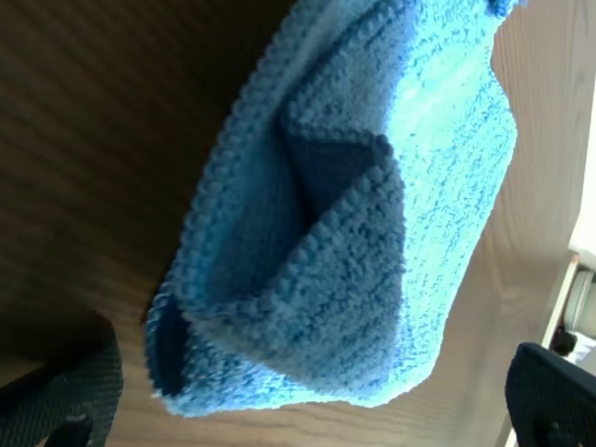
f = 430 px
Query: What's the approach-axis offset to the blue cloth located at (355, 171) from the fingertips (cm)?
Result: 0.5 cm
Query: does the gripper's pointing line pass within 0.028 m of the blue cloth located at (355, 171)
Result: no
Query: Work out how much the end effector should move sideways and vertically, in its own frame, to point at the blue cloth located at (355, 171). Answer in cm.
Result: right by 1.0 cm; up by 4.4 cm
